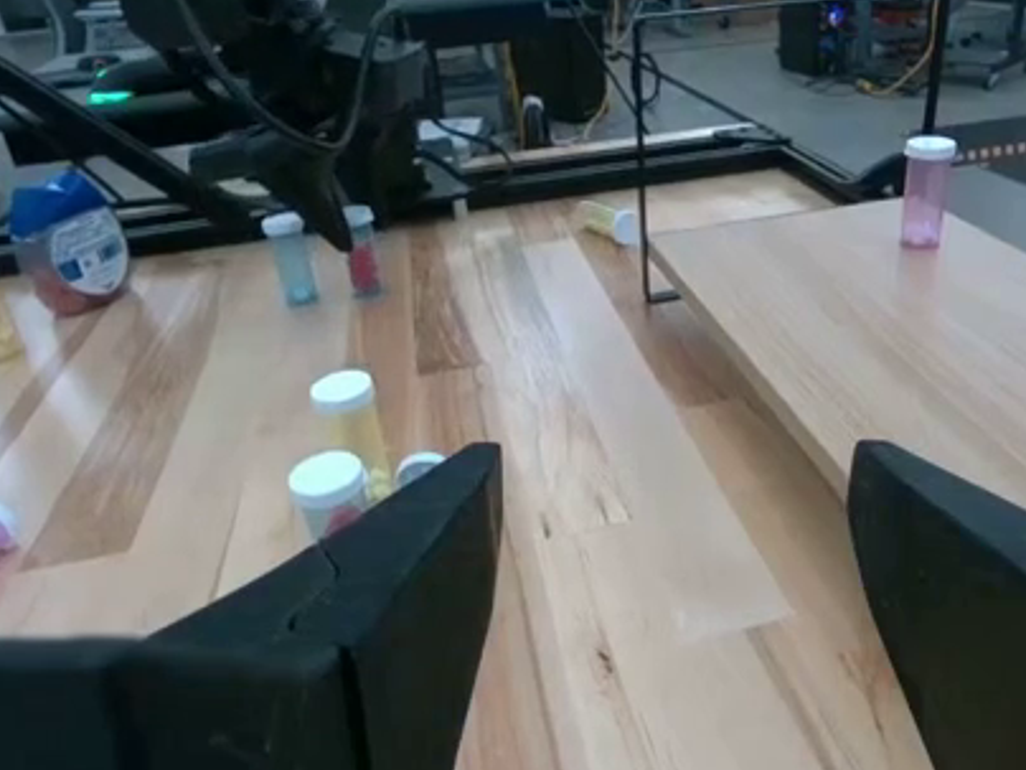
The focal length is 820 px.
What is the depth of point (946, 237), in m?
0.501
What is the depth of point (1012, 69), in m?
4.821
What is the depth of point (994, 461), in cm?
30.3
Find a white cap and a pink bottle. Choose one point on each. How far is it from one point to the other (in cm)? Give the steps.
White cap: at (344, 392), depth ≈ 34.9 cm
Pink bottle: at (930, 151), depth ≈ 46.0 cm
Offset across the image ≈ 32.2 cm
Depth offset = 46.0 − 34.9 = 11.1 cm
Distance = √(offset across the image² + depth offset²) = √(32.2² + 11.1²) = 34.1 cm
